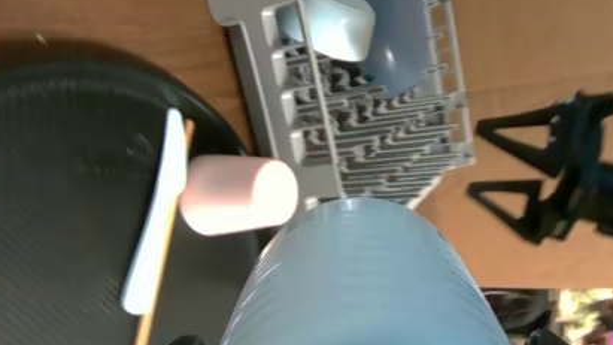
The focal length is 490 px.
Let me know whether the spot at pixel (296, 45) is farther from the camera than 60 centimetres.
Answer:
no
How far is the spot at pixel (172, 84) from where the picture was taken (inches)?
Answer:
17.1 inches
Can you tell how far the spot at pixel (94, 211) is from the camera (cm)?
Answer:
38.4 centimetres
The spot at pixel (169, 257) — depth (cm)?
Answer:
43.5 centimetres
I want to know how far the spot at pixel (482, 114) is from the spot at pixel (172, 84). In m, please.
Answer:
0.614 metres
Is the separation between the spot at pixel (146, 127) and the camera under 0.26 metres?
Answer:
no
